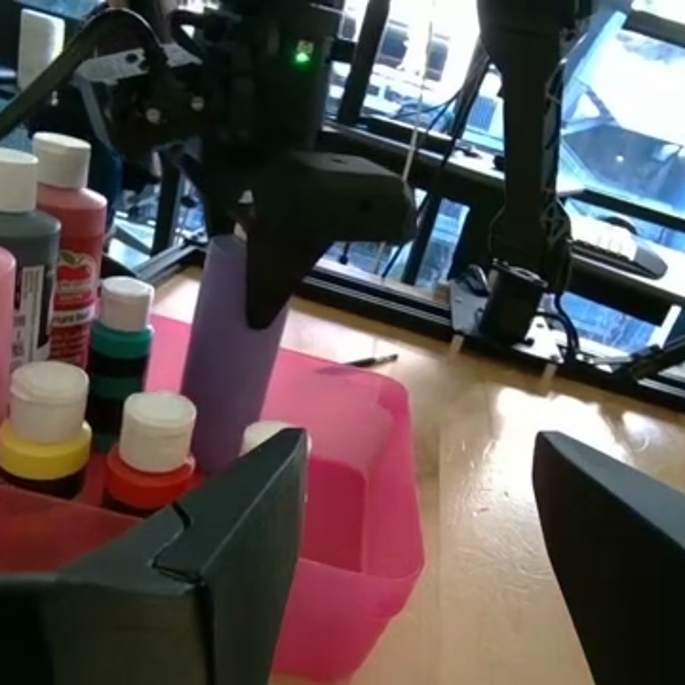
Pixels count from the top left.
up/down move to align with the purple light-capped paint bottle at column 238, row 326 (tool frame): down by 4.6 centimetres
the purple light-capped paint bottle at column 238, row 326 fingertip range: 23.5 centimetres
